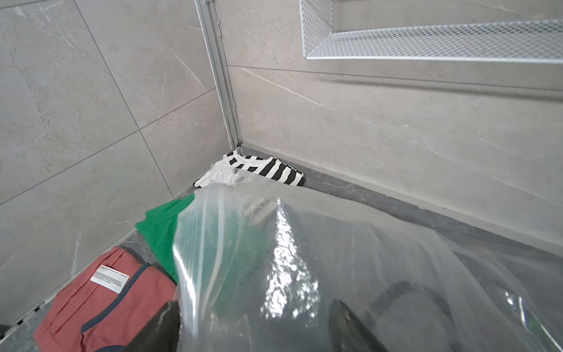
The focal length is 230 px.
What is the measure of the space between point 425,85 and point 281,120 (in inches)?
13.21

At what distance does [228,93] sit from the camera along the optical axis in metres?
0.70

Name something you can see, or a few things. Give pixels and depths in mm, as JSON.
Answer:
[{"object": "wall", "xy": [50, 119], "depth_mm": 395}]

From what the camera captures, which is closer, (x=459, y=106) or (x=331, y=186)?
(x=459, y=106)

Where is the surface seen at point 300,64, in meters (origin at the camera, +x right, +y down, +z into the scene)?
(0.038, -0.234, 0.526)

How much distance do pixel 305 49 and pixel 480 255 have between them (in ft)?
1.45

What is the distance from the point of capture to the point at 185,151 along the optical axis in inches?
25.84

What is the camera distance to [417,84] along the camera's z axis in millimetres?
421

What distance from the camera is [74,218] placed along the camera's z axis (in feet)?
1.54

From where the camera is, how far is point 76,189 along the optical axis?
0.46 m

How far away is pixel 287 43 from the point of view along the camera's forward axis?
0.52m

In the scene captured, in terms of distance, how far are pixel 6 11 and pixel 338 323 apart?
59.5 centimetres

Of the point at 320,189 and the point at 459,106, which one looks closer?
the point at 459,106

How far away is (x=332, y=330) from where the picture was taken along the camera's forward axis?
86 mm

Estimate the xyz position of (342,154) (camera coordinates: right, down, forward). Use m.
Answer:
(0.148, -0.049, 0.585)

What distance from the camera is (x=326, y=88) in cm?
51.8

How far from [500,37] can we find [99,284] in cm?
72.3

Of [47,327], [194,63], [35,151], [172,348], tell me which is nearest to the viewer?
[172,348]
